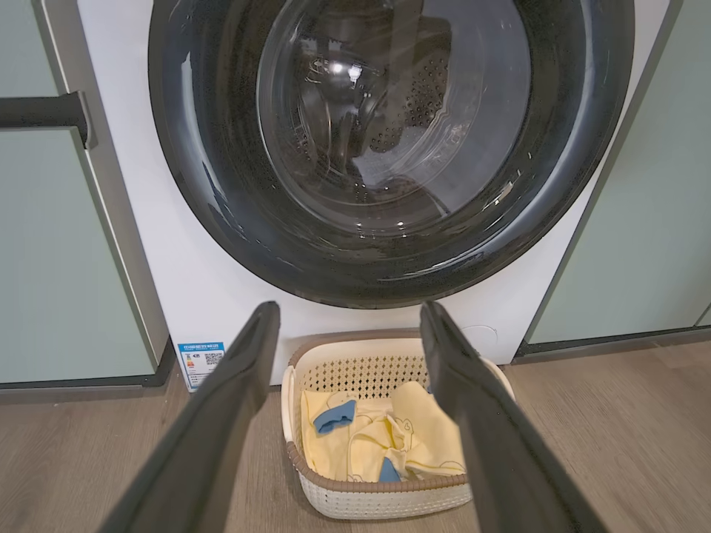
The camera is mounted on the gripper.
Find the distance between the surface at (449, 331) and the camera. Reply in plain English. The camera is 8.7 cm from the surface at (449, 331).
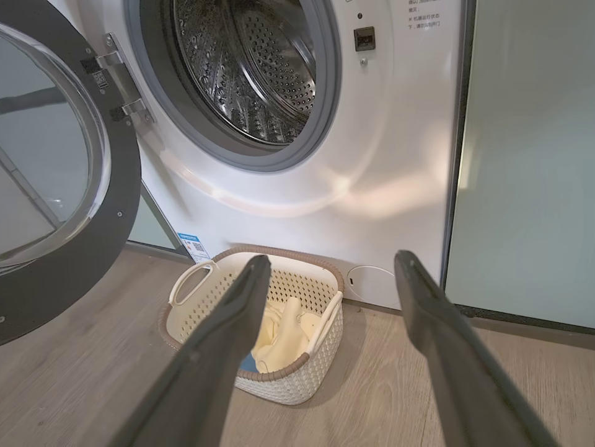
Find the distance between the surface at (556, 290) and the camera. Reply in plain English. The camera is 37.9 cm from the surface at (556, 290).
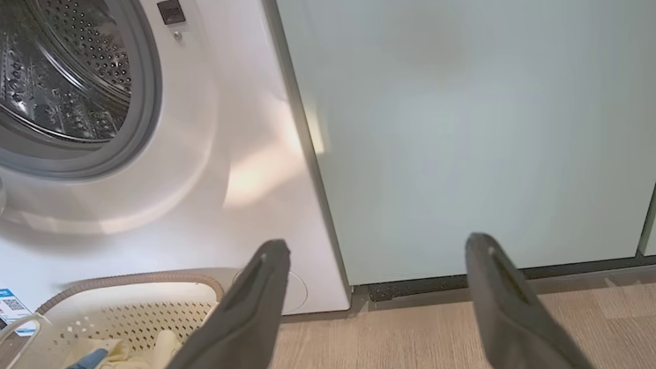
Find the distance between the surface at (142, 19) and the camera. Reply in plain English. The camera is 46.4 cm from the surface at (142, 19).
